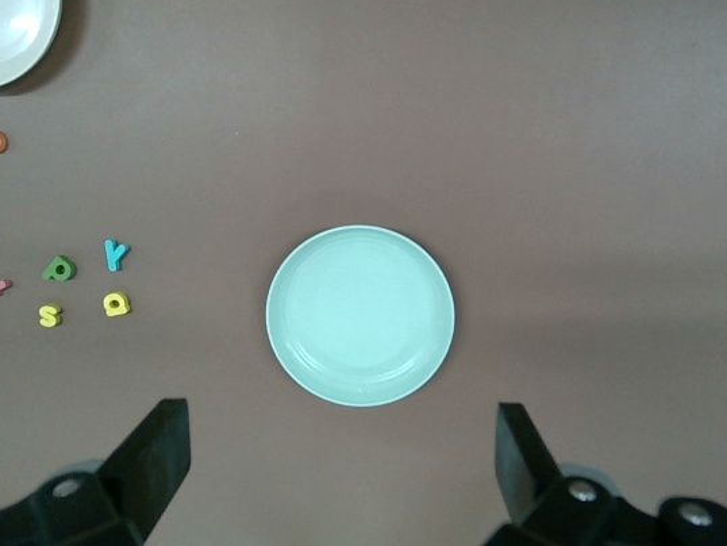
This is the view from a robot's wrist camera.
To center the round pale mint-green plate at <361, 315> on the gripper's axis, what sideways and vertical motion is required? It's 0.007 meters left and 0.086 meters down in the gripper's frame.
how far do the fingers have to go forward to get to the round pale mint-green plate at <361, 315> Still 0.396 meters.
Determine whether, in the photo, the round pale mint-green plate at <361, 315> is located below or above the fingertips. In the photo, the round pale mint-green plate at <361, 315> is above the fingertips.
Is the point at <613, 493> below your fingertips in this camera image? Yes.
